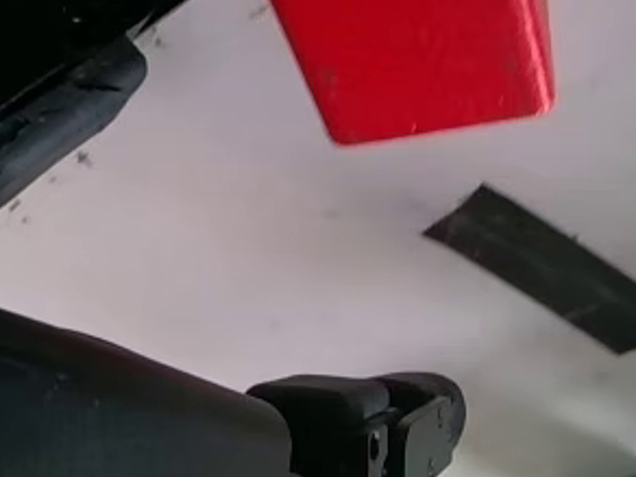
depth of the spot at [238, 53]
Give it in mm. 225 millimeters
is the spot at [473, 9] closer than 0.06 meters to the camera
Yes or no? no
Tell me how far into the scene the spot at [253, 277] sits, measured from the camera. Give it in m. 0.295 meters
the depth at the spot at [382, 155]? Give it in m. 0.247 meters
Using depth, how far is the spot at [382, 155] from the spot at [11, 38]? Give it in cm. 17.4 centimeters
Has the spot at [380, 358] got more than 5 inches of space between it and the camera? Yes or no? yes
